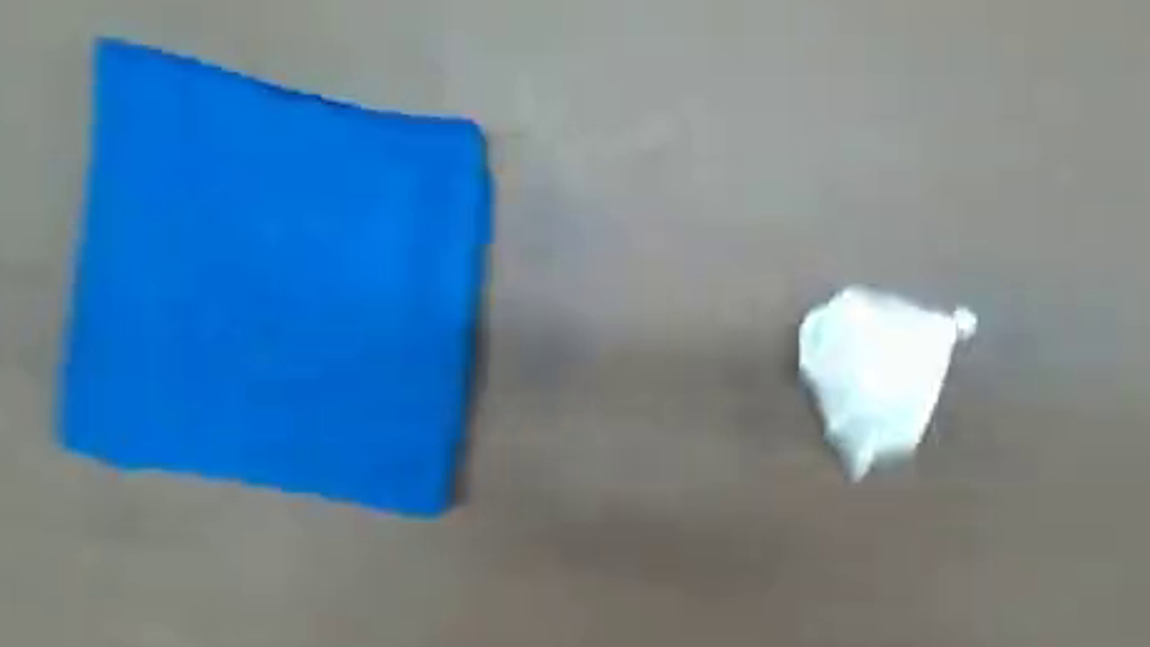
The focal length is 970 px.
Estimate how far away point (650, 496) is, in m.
0.494
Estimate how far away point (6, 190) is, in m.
0.458
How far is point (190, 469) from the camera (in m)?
0.454
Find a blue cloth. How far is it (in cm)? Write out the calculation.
Position in the image: (282, 255)
Opposite edges: (81, 247), (476, 313)
Apparent size = √((476 − 81)² + (313 − 247)²) = 400 px
Real size ≈ 17.8 cm
Distance from the camera = focal length × real size / apparent size = 970 × 17.8 / 400 = 43.2 cm
